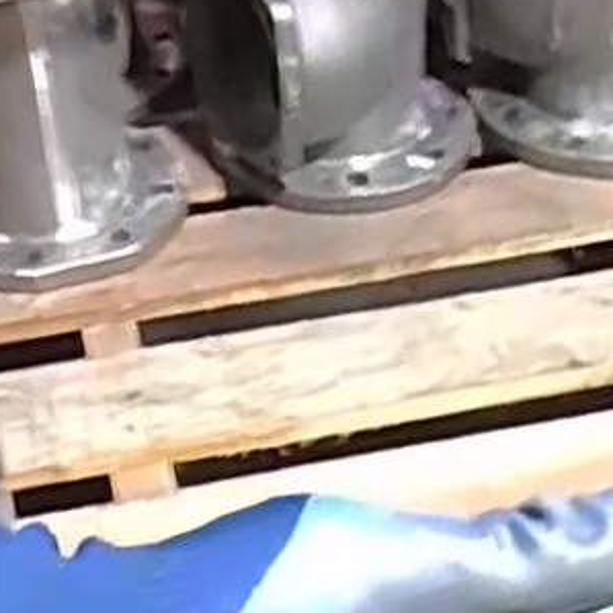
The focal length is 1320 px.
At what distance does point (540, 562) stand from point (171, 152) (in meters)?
0.835

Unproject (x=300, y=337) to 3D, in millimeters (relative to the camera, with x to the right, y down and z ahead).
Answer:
(-5, 22, 919)

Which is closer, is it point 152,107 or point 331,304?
point 331,304

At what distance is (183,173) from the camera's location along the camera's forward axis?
105.3cm

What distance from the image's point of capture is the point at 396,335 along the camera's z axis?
909 millimetres

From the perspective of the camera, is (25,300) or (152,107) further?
(152,107)

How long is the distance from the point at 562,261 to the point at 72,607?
0.758 m

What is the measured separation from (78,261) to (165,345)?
0.101m

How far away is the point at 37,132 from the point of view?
0.915m

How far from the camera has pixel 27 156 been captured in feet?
3.052

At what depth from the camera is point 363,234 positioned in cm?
98.0

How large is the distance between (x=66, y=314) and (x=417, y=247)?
0.859 feet

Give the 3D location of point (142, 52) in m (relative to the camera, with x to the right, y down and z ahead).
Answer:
(-0.145, -0.223, 1.164)

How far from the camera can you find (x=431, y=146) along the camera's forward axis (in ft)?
3.414

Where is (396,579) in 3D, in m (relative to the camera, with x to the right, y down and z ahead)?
(0.018, 0.054, 0.259)

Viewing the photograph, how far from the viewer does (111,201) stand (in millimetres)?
974

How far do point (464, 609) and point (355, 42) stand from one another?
756mm

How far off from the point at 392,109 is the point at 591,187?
0.534 feet

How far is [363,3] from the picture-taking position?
950 millimetres

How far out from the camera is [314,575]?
0.252 meters
